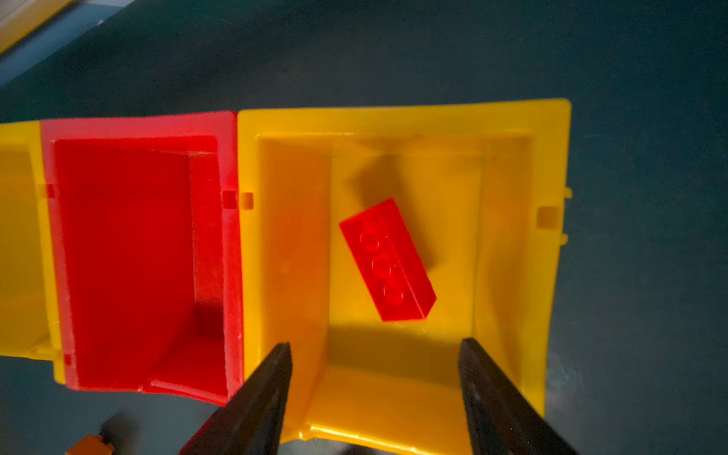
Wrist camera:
(1) vertical distance from gripper axis to the red studded plastic brick located at (377, 237) (tool frame), in cm?
Solution: up 1.9 centimetres
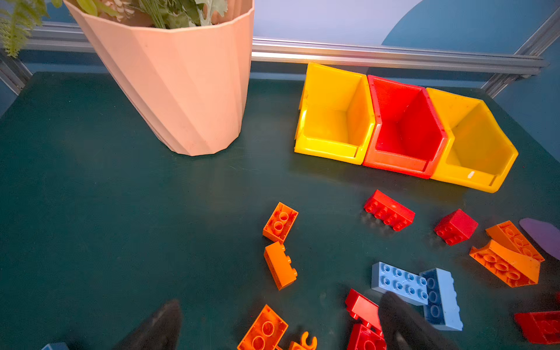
(2) vertical distance from gripper axis to the peach flower pot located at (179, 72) (tool frame), in cm?
Solution: up 10.2 centimetres
